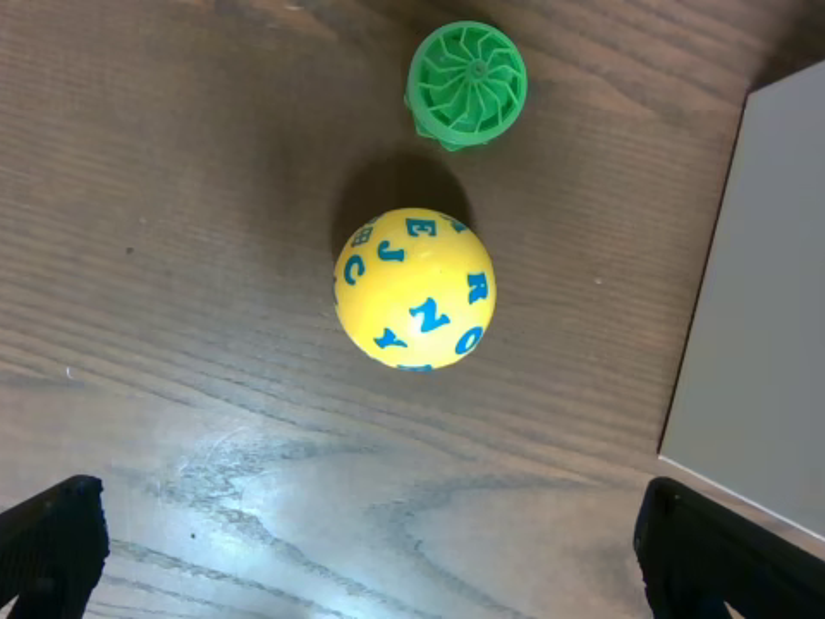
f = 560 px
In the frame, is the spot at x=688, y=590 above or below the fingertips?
below
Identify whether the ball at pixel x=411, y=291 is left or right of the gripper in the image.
right
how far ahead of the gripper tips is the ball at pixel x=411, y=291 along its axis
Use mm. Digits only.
112
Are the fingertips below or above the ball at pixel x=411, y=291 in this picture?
below
